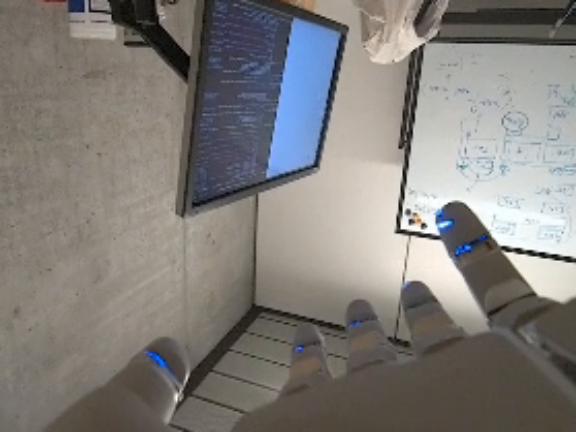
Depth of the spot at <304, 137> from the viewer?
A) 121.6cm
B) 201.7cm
A
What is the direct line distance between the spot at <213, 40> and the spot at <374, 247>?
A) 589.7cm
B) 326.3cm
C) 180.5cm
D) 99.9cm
C
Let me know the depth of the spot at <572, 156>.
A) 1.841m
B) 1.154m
A
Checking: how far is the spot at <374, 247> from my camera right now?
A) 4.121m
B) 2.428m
B
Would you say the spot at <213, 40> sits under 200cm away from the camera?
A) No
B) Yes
B
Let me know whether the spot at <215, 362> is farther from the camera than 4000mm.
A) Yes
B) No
B
